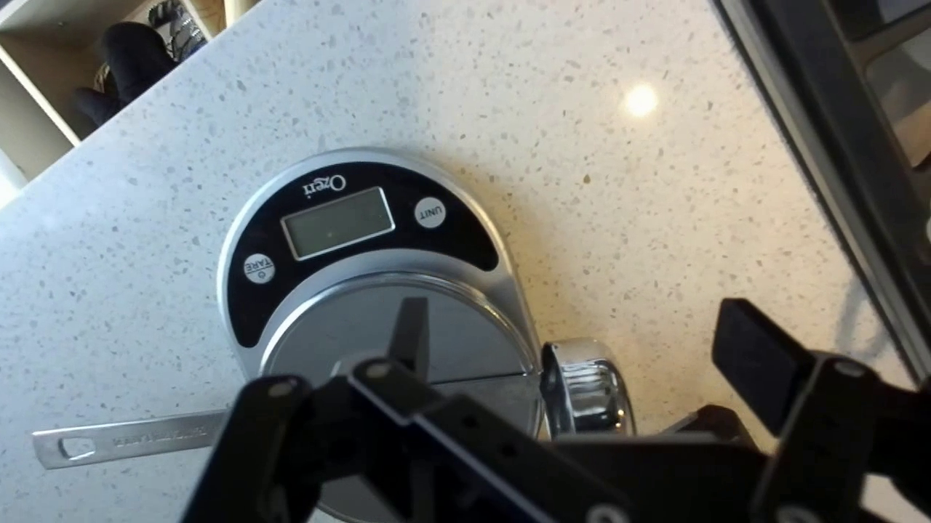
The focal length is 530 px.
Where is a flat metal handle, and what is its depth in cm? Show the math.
Location: (139, 439)
Opposite edges: (129, 421), (133, 457)
Apparent size = sqrt((133 - 129)^2 + (457 - 421)^2) = 36 px
Physical size ≈ 1.8 cm
Distance = focal length * physical size / apparent size = 530 * 1.8 / 36 = 26.5 cm
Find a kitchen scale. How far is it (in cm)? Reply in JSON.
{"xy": [400, 262], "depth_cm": 26.5}
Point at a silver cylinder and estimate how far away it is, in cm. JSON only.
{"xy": [596, 388], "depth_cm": 20.3}
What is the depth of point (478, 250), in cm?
26.8
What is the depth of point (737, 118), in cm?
27.7
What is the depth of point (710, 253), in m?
0.293
